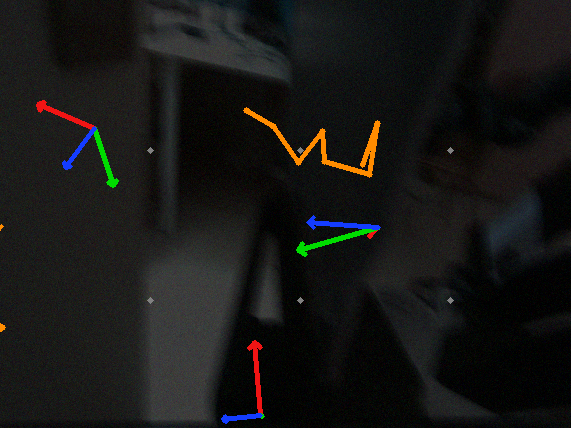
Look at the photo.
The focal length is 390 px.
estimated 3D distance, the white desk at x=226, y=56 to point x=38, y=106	0.84 meters
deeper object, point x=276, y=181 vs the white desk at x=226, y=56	point x=276, y=181
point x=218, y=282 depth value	1.36 meters
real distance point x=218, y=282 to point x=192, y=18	0.95 meters
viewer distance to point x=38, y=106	0.32 meters
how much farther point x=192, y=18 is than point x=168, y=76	0.20 meters
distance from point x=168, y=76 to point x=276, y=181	0.93 meters
